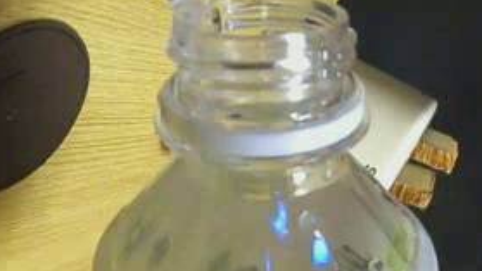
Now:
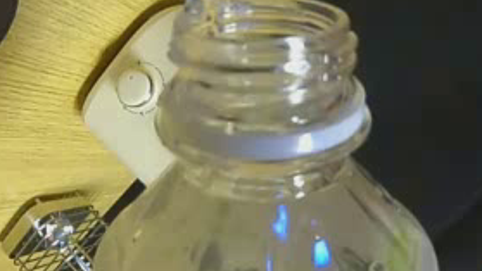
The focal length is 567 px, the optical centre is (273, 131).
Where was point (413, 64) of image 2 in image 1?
[472, 17]
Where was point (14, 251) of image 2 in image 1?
out of view
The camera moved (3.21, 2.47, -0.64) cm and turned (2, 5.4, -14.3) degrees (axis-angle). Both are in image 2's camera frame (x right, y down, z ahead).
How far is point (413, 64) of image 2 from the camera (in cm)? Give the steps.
Match in image 1: (472, 17)
Lens distortion: too large to triangulate
Depth by eye ≈ 64.8 cm
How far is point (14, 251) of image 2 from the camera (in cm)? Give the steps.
Match in image 1: out of view, so can't triangulate
Depth by eye ≈ 49.2 cm
